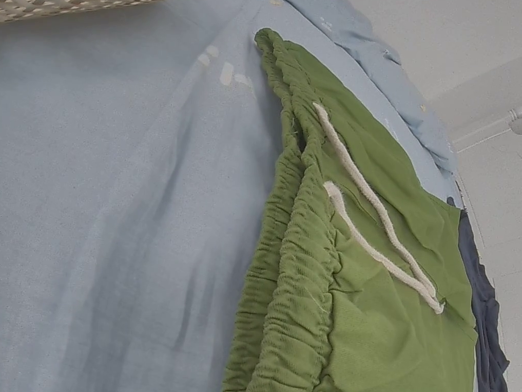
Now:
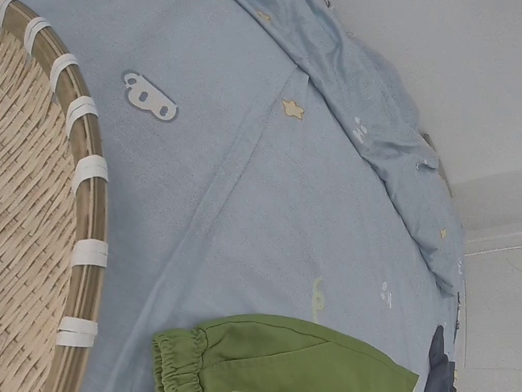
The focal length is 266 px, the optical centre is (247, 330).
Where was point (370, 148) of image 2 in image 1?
[339, 36]
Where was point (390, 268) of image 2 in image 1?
[387, 117]
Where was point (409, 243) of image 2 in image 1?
[397, 115]
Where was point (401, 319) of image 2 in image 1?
[411, 158]
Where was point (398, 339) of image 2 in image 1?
[415, 171]
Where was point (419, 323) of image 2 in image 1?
[429, 176]
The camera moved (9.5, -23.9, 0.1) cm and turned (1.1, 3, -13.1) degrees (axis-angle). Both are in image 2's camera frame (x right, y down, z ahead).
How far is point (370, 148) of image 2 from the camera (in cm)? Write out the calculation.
In image 1: (339, 36)
Lens distortion: too large to triangulate
Depth by eye ≈ 38.3 cm
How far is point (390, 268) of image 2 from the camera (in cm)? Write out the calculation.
In image 1: (387, 117)
Lens distortion: too large to triangulate
Depth by eye ≈ 42.9 cm
